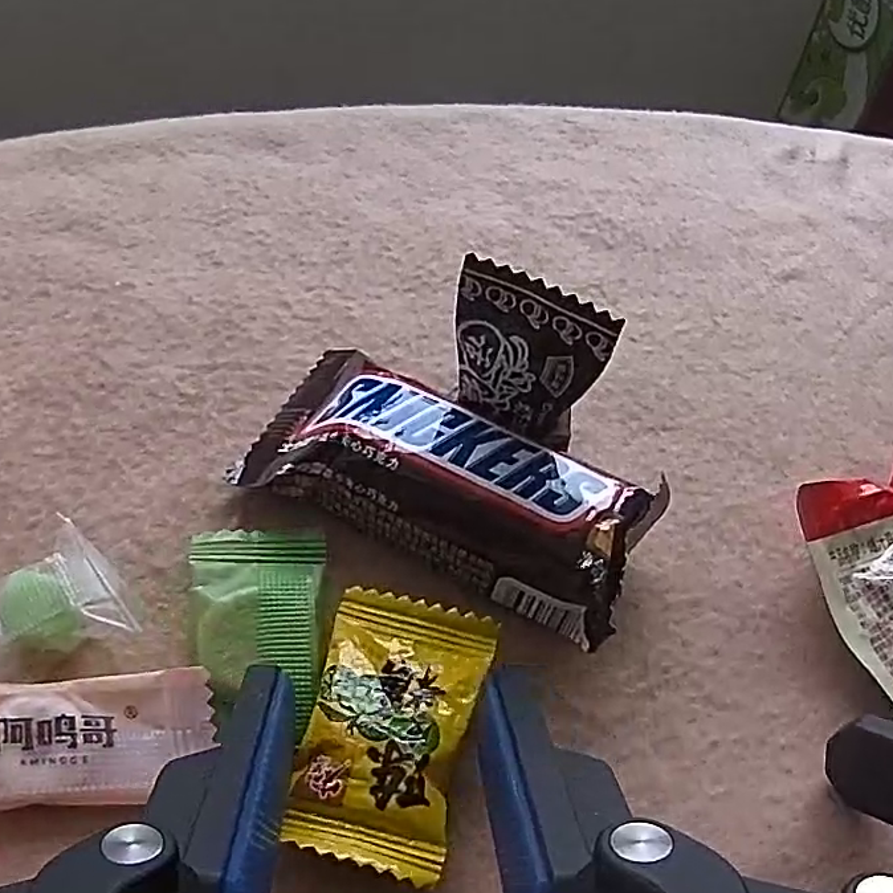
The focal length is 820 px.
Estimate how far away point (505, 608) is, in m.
0.15
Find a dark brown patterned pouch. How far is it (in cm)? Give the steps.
Position in the image: (527, 359)
Opposite edges: (455, 322), (592, 385)
Apparent span = √((592 − 455)² + (385 − 322)²) = 151 px
Physical span ≈ 2.6 cm
Depth = focal length × physical span ÷ apparent span = 820 × 2.6 ÷ 151 = 14.1 cm
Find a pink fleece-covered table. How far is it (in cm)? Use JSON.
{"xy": [162, 286], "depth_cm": 18.5}
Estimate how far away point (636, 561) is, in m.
0.16
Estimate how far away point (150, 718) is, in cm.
12.1
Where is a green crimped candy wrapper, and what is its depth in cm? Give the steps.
Position in the image: (256, 612)
Opposite edges: (188, 626), (323, 629)
Apparent span = √((323 − 188)² + (629 − 626)²) = 135 px
Physical span ≈ 2.3 cm
Depth = focal length × physical span ÷ apparent span = 820 × 2.3 ÷ 135 = 14.0 cm
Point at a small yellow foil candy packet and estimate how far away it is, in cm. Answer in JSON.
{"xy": [383, 746], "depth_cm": 11.8}
